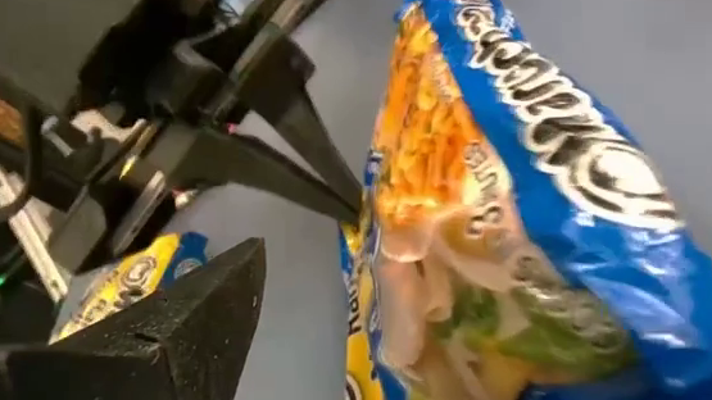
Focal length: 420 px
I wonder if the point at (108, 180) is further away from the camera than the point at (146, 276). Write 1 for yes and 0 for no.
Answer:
0
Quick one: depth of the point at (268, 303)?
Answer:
Approximately 7.8 inches.
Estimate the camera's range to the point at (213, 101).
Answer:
Approximately 6.2 inches.
